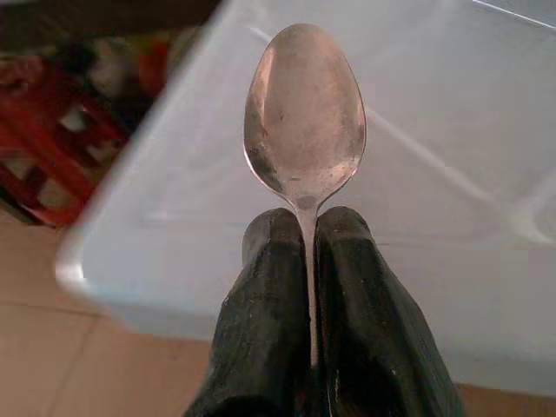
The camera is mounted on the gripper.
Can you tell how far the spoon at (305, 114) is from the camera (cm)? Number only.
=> 12.0
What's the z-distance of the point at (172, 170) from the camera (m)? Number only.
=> 0.164
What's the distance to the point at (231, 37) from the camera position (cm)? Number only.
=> 24.6
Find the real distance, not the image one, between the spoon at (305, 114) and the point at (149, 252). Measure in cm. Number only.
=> 7.8
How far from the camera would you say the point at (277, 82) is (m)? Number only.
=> 0.121
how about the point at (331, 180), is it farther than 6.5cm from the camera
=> Yes.
